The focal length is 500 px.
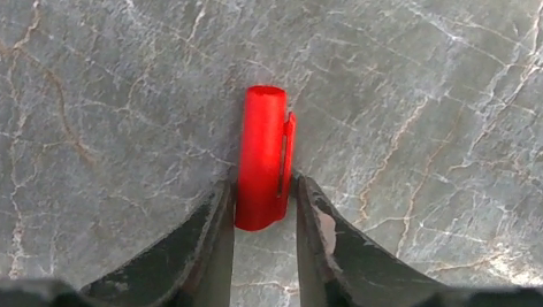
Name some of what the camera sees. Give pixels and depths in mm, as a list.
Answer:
- red marker cap (264, 155): 139 mm

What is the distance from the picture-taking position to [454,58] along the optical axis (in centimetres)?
13.8

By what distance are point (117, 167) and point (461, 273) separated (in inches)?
4.53

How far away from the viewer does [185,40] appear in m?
0.136

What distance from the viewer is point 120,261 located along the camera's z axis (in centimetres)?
16.2

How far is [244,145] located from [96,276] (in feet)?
0.229

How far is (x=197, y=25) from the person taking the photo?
13.4 centimetres

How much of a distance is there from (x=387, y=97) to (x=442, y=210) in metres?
0.042

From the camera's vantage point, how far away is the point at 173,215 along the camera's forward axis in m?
0.156

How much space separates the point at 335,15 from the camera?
0.133 metres

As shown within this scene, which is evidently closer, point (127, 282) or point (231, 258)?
point (127, 282)

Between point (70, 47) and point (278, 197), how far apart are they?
73mm

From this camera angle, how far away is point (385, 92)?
0.465 ft

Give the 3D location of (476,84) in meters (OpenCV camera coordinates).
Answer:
(0.059, -0.020, 0.141)

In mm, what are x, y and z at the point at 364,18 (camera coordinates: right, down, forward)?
(25, -37, 134)

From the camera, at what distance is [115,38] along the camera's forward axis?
13.6cm

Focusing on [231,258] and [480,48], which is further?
[480,48]
